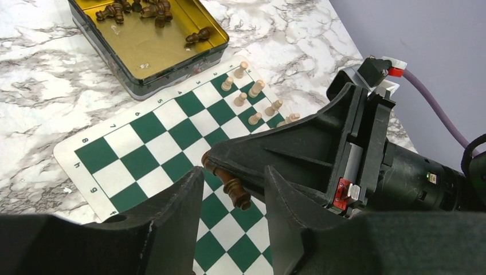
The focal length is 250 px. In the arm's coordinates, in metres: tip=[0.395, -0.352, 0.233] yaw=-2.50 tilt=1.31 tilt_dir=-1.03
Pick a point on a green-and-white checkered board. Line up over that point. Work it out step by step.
Green-and-white checkered board: at (122, 160)
Spot straight below the gripper: (226, 177)
Error right in the picture ≈ -0.082 m
Error up in the picture ≈ 0.065 m
Picture right, in the arm's axes = (cos(yaw), sin(yaw)) = (cos(-2.50), sin(-2.50)) = (-0.801, -0.598)
Picture up, in the arm's axes = (-sin(yaw), cos(yaw)) = (0.598, -0.801)
Move = error right × picture right + error up × picture up = -0.082 × (-0.801, -0.598) + 0.065 × (0.598, -0.801) = (0.105, -0.003) m
New position = tip + move = (0.395, -0.352) + (0.105, -0.003) = (0.500, -0.355) m
Distance to move = √(0.105² + (-0.003)²) = 0.105 m
Already lined up (within 0.02 m)? 0.105 ≥ 0.02, so no
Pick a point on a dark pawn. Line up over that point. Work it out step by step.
Dark pawn: at (198, 36)
Spot straight below the gripper: (226, 177)
Error right in the picture ≈ -0.004 m
Error up in the picture ≈ 0.290 m
Picture right, in the arm's axes = (cos(yaw), sin(yaw)) = (cos(-2.50), sin(-2.50)) = (-0.801, -0.598)
Picture up, in the arm's axes = (-sin(yaw), cos(yaw)) = (0.598, -0.801)
Move = error right × picture right + error up × picture up = -0.004 × (-0.801, -0.598) + 0.290 × (0.598, -0.801) = (0.177, -0.230) m
New position = tip + move = (0.395, -0.352) + (0.177, -0.230) = (0.572, -0.582) m
Distance to move = √(0.177² + (-0.230)²) = 0.290 m
Already lined up (within 0.02 m)? 0.290 ≥ 0.02, so no
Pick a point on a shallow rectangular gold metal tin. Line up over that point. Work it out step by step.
Shallow rectangular gold metal tin: at (149, 57)
Spot straight below the gripper: (226, 177)
Error right in the picture ≈ -0.074 m
Error up in the picture ≈ 0.235 m
Picture right, in the arm's axes = (cos(yaw), sin(yaw)) = (cos(-2.50), sin(-2.50)) = (-0.801, -0.598)
Picture up, in the arm's axes = (-sin(yaw), cos(yaw)) = (0.598, -0.801)
Move = error right × picture right + error up × picture up = -0.074 × (-0.801, -0.598) + 0.235 × (0.598, -0.801) = (0.200, -0.144) m
New position = tip + move = (0.395, -0.352) + (0.200, -0.144) = (0.595, -0.496) m
Distance to move = √(0.200² + (-0.144)²) = 0.246 m
Already lined up (within 0.02 m)? 0.246 ≥ 0.02, so no
